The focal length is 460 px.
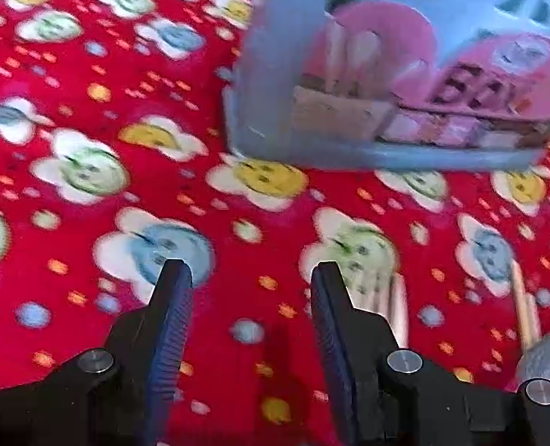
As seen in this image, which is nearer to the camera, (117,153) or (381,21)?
(381,21)

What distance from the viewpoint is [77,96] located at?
0.207 m

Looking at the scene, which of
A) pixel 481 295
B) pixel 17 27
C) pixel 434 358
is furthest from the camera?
pixel 17 27

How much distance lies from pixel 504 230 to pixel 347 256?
0.094 meters

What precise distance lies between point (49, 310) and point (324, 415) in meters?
0.099

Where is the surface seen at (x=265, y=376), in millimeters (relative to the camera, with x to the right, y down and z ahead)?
(-3, 53, 153)

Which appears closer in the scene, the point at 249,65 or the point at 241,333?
the point at 241,333

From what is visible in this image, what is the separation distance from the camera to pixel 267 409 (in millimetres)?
147

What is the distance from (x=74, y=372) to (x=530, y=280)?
205mm

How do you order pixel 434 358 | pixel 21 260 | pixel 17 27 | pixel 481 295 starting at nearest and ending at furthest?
pixel 21 260, pixel 434 358, pixel 481 295, pixel 17 27

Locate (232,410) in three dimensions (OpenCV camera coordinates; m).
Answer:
(-0.013, 0.062, 0.143)

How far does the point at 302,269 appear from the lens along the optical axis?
17.2 cm

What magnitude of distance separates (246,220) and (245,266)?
19mm

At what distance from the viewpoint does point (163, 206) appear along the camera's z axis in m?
0.173

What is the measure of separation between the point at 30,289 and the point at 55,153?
66 millimetres

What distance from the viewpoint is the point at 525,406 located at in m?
0.068

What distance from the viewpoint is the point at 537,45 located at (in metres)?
0.158

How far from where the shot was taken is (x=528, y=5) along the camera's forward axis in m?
0.142

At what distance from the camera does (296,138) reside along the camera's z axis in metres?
0.195

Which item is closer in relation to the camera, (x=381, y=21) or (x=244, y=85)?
(x=381, y=21)

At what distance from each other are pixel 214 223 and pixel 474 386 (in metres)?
0.114

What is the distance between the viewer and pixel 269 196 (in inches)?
7.20

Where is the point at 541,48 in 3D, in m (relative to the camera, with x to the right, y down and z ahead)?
(0.113, -0.069, 0.160)
